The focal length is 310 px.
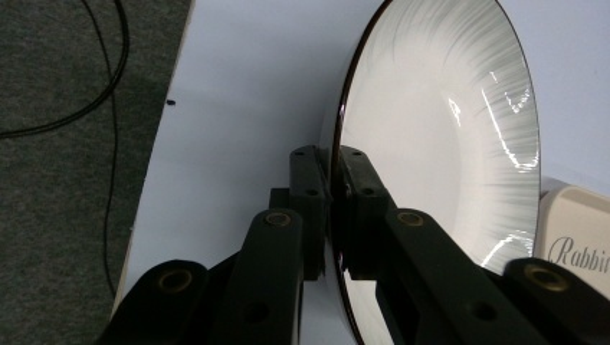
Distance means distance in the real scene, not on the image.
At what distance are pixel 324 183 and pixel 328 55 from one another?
8.9 cm

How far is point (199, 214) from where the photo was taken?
0.129 metres

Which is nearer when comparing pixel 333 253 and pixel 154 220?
pixel 333 253

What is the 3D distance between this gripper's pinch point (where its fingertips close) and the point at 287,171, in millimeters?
39

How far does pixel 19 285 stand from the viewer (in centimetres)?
60.9

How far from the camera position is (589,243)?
9.76 inches

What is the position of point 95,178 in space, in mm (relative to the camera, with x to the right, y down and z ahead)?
(-447, 13, 661)

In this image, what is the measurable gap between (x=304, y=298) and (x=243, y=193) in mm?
57

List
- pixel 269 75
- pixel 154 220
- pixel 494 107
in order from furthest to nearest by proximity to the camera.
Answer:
pixel 494 107
pixel 269 75
pixel 154 220

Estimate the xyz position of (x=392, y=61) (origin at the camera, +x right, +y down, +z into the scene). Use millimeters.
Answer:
(44, -57, 159)

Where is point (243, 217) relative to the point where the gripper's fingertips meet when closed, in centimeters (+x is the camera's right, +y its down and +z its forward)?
(-3.7, 1.8, 2.5)

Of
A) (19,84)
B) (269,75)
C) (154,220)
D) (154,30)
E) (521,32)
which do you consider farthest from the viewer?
(154,30)

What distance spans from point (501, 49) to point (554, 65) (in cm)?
10.9

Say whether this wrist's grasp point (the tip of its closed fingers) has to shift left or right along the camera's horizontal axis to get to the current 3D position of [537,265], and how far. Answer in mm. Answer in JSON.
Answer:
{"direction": "right", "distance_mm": 37}

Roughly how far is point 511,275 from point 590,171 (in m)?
0.277

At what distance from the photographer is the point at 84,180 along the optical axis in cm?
65.3

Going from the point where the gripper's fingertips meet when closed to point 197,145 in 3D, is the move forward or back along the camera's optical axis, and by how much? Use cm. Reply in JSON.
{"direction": "forward", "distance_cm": 2.0}

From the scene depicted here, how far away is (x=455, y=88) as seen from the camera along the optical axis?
0.592 ft

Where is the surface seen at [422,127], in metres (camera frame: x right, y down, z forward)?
(0.067, -0.026, 0.177)

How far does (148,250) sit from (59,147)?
687 mm

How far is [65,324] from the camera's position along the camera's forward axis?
634mm

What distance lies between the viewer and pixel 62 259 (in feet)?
2.081

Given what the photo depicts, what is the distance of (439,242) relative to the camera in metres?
0.066

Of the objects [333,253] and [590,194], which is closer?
[333,253]

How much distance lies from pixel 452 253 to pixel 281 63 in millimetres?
115

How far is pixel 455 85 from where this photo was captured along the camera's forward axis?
0.180m

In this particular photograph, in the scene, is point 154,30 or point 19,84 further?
point 154,30
